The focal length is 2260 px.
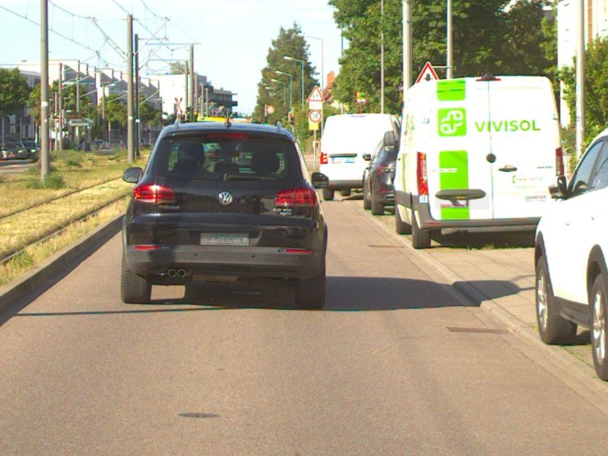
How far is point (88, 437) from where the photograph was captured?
1156 cm

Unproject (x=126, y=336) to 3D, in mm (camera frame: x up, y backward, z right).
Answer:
(-811, -17133, -1344)

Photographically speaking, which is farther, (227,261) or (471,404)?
(227,261)

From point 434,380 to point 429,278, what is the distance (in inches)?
401

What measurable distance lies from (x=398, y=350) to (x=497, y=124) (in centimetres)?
1322

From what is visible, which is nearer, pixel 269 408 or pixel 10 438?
pixel 10 438

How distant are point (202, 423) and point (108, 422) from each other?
517 mm

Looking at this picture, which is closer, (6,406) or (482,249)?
(6,406)

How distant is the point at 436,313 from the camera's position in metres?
20.2

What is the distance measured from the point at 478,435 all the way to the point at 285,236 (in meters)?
7.50

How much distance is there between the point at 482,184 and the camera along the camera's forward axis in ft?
97.1

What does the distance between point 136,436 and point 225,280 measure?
8.05 metres

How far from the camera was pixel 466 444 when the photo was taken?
11624 millimetres

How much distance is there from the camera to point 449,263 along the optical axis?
27602mm

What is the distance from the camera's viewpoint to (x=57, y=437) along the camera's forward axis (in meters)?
11.3

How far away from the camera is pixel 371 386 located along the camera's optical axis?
14132 millimetres

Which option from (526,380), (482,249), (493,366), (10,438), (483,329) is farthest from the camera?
(482,249)

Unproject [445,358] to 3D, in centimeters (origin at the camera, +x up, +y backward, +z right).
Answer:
(-92, -1611, 101)

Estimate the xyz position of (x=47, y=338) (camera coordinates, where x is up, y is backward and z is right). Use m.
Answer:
(-0.81, -16.82, -1.90)

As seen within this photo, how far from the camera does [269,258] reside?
1936 centimetres

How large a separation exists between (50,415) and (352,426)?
1.65 meters

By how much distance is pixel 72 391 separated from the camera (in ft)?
44.2

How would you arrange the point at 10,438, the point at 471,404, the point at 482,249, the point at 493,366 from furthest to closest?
the point at 482,249
the point at 493,366
the point at 471,404
the point at 10,438
